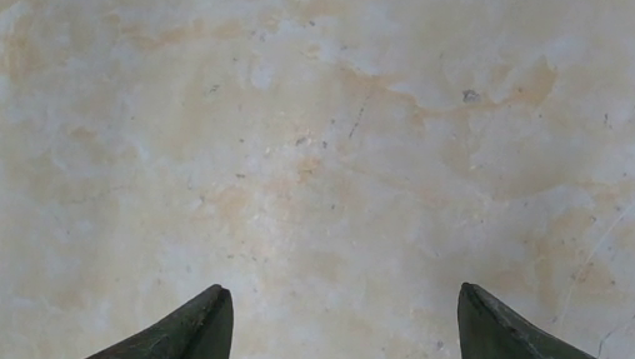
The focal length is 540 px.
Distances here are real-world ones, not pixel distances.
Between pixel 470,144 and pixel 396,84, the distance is 4.5 centimeters.
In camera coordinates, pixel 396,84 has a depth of 25.3 centimeters.
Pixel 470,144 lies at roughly 23.5 centimeters from the camera.
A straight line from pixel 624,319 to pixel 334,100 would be 16.1 centimeters long.
